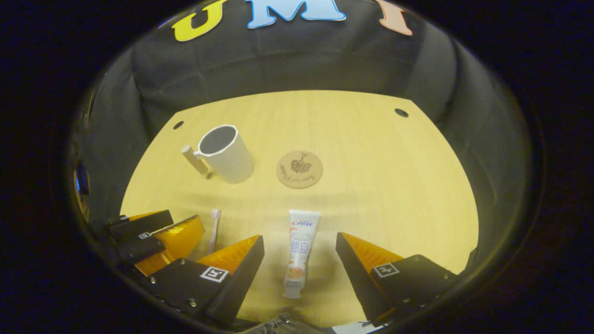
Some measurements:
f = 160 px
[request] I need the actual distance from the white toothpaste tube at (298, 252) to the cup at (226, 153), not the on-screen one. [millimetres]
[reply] 195
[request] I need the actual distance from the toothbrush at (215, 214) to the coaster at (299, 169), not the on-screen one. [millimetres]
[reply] 187
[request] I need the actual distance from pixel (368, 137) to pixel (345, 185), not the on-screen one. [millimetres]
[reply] 167
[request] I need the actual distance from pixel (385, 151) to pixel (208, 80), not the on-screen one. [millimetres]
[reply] 751
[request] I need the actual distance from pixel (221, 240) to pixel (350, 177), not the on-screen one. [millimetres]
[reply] 273
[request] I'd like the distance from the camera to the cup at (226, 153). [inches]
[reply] 8.4
